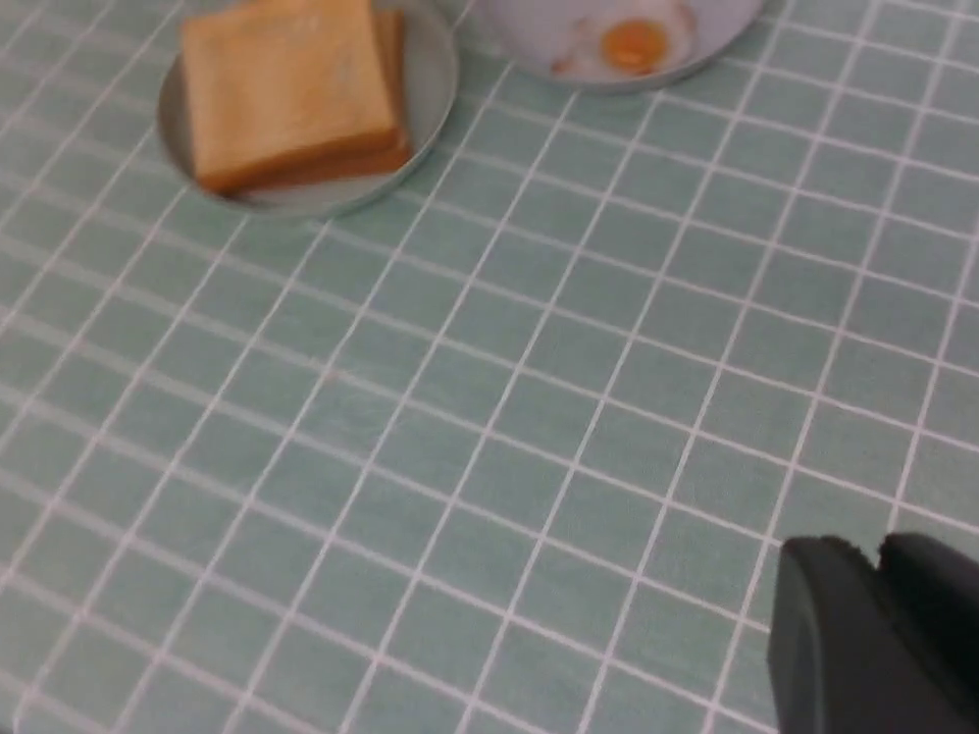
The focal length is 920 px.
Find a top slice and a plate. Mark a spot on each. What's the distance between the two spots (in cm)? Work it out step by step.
Top slice: at (290, 95), depth ≈ 53.6 cm
Plate: at (321, 200), depth ≈ 55.3 cm
Difference across the image ≈ 5.9 cm
Depth difference = 55.3 - 53.6 = 1.7 cm
Total distance = √(difference across the image² + depth difference²) = √(5.9² + 1.7²) = 6.1 cm
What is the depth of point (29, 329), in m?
0.545
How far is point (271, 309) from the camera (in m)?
0.530
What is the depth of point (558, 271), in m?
0.519
